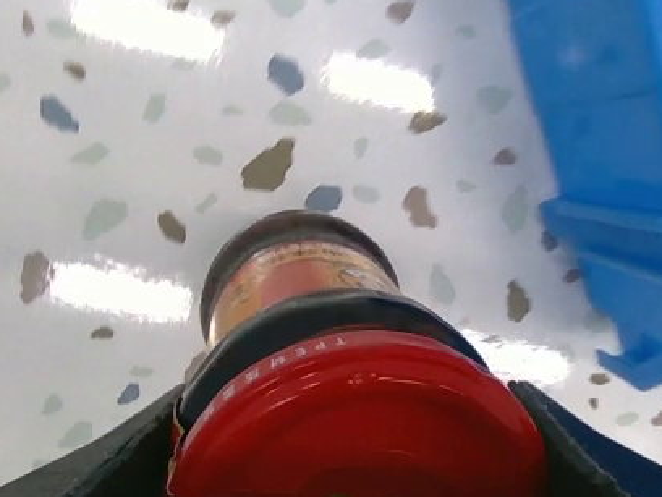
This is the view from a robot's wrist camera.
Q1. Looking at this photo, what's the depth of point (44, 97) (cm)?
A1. 25.0 centimetres.

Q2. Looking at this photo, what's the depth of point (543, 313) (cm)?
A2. 28.1 centimetres.

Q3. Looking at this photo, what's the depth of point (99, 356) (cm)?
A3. 26.4 centimetres.

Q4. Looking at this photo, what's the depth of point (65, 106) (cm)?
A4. 25.1 centimetres.

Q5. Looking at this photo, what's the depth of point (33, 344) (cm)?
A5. 26.1 centimetres.

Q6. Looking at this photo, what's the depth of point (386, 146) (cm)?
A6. 26.3 centimetres.

